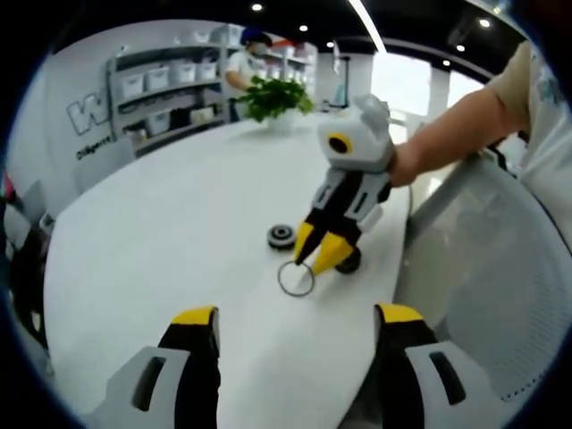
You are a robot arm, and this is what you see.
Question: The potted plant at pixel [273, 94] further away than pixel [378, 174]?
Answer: yep

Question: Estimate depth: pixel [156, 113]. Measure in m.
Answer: Depth: 1.497 m.

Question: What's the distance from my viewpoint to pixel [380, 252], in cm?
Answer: That's 26.3 cm.

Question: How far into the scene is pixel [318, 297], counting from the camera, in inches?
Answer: Approximately 8.3 in.

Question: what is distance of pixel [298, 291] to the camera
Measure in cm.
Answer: I'd estimate 21.6 cm.

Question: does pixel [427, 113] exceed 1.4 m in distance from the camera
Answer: yep

